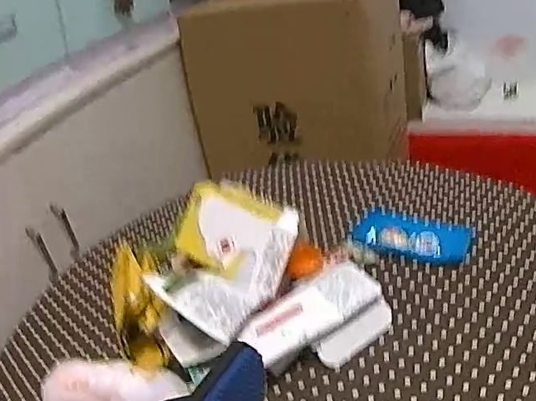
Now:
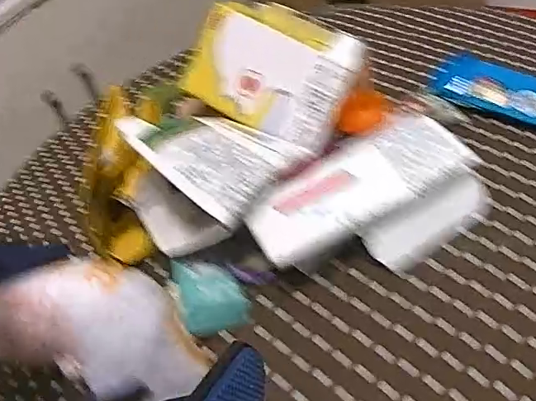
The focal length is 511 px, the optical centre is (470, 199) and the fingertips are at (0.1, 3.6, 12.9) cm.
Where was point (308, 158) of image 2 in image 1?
[272, 297]
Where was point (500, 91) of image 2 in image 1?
[404, 237]
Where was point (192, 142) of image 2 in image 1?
[196, 290]
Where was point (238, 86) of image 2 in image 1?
[218, 248]
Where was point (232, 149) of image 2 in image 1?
[222, 294]
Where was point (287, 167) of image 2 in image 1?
[259, 304]
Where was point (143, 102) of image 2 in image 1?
[144, 255]
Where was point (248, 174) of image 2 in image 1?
[235, 309]
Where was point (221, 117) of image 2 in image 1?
[208, 270]
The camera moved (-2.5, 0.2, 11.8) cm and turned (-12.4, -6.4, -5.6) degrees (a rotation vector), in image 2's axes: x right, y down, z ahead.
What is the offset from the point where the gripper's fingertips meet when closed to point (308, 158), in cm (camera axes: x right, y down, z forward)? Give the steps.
Same point in image 1: (272, 297)
Lens distortion: too large to triangulate
Estimated depth ≈ 23.7 cm
Right of the camera ≈ -7.8 cm
Down from the camera ≈ -2.0 cm
From the fingertips = (right, down, depth) - fingertips = (-7.8, -2.0, 23.7) - (0.1, 3.6, 12.9) = (-7.9, -5.6, 10.8) cm
Between the fingers? no
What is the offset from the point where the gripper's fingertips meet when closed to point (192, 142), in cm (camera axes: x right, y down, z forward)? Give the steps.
Same point in image 1: (196, 290)
Lens distortion: too large to triangulate
Estimated depth ≈ 19.2 cm
Right of the camera ≈ -11.8 cm
Down from the camera ≈ -2.4 cm
From the fingertips = (right, down, depth) - fingertips = (-11.8, -2.4, 19.2) - (0.1, 3.6, 12.9) = (-11.9, -6.0, 6.3) cm
Between the fingers? no
